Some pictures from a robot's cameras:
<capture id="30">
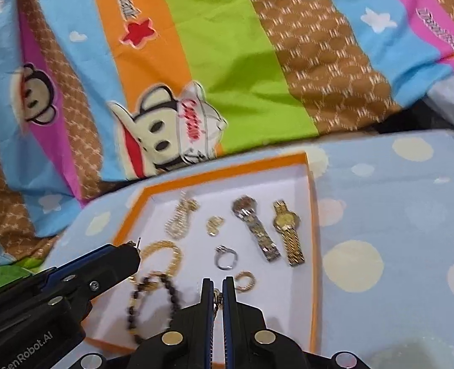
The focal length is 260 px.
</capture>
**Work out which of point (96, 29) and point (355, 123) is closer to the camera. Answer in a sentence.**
In the depth comparison of point (96, 29) and point (355, 123), the closer one is point (355, 123).

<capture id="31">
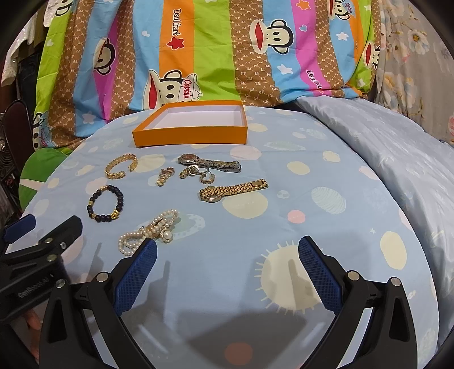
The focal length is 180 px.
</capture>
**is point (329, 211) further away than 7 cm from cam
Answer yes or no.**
yes

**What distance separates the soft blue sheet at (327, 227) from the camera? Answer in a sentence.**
From where the picture was taken, the soft blue sheet at (327, 227) is about 16.1 cm away.

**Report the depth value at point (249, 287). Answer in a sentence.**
In this image, the depth of point (249, 287) is roughly 12.3 cm.

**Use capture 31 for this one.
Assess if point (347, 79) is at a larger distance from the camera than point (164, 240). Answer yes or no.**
yes

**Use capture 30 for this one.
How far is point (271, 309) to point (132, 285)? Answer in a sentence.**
A string stretched from point (271, 309) to point (132, 285) would measure 14.8 cm.

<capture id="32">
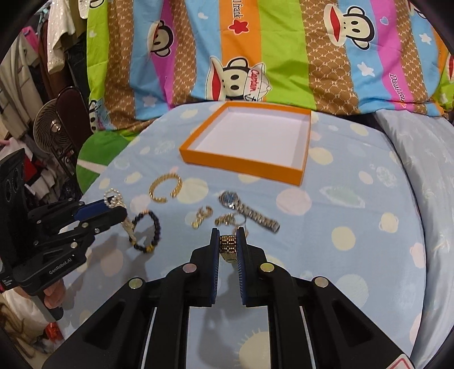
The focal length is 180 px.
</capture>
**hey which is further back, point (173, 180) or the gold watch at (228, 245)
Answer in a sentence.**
Of the two, point (173, 180) and the gold watch at (228, 245), the farther is point (173, 180).

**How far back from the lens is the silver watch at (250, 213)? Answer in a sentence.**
The camera sees the silver watch at (250, 213) at a depth of 22.2 cm.

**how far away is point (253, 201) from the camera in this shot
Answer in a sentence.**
Along the camera's viewing axis, point (253, 201) is 23.7 cm out.

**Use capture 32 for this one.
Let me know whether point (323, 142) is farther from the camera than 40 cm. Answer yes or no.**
no

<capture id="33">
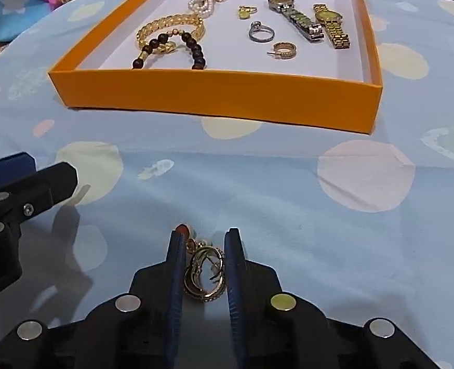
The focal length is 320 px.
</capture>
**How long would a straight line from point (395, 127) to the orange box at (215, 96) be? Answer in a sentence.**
The segment joining point (395, 127) and the orange box at (215, 96) has a length of 10.2 cm.

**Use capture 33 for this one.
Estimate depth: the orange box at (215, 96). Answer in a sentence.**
In camera coordinates, the orange box at (215, 96) has a depth of 16.7 cm.

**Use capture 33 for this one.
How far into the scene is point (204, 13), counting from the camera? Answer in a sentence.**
The depth at point (204, 13) is 26.6 cm.

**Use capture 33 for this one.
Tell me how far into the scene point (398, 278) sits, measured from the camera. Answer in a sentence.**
The picture puts point (398, 278) at a depth of 11.3 cm.

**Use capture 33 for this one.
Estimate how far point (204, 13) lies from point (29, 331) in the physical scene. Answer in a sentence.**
The direct distance between point (29, 331) and point (204, 13) works out to 28.4 cm.

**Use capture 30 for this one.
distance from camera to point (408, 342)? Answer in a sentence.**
The distance between the camera and point (408, 342) comes out to 10.8 cm.

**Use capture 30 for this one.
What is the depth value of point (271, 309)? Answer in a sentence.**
Point (271, 309) has a depth from the camera of 16.9 cm.

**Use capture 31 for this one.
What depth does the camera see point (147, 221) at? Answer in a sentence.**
Point (147, 221) appears at a camera distance of 17.0 cm.

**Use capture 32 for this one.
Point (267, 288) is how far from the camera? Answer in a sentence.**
Along the camera's viewing axis, point (267, 288) is 6.8 cm out.

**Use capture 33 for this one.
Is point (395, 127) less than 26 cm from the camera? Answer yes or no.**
yes

